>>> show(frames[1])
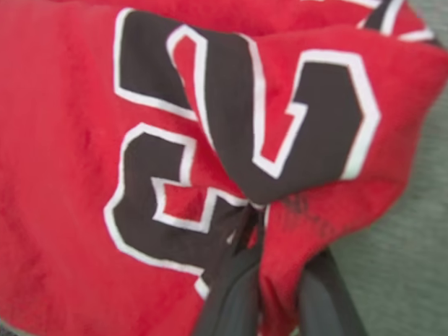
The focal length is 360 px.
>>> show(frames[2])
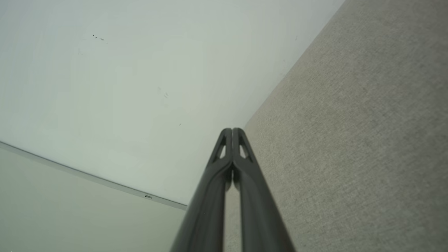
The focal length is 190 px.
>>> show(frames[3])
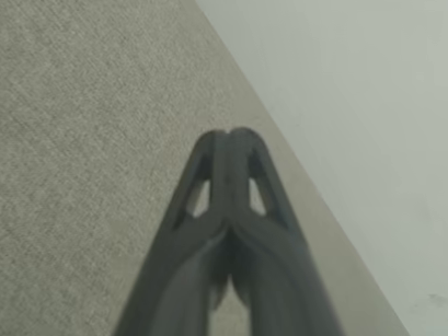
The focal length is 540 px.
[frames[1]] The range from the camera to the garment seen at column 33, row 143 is 5.7 inches.
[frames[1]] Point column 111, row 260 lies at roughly 5.1 inches from the camera.
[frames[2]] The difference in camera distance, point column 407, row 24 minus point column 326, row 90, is -2.8 inches.
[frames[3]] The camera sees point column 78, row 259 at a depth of 8.8 inches.
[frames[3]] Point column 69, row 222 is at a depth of 8.9 inches.
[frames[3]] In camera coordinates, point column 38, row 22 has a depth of 9.7 inches.
